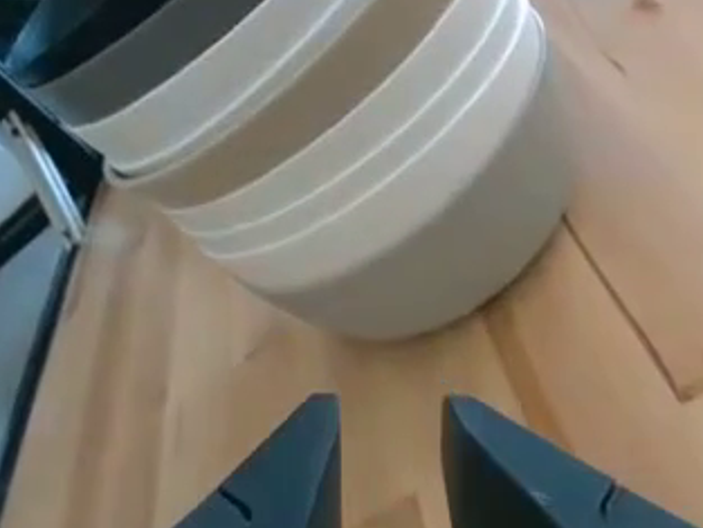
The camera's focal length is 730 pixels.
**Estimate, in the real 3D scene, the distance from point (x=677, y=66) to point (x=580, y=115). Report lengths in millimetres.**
42mm.

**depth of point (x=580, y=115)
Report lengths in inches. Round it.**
13in.

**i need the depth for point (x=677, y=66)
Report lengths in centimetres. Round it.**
31cm.

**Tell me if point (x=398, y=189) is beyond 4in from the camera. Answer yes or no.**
Yes.

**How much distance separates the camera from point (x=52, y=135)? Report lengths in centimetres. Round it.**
73cm.

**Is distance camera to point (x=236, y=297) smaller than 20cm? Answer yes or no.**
No.

